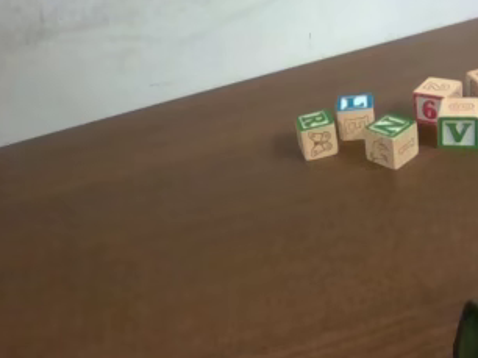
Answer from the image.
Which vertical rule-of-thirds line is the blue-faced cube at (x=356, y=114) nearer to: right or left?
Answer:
Right.
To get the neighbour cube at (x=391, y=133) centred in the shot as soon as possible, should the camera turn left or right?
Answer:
Right.
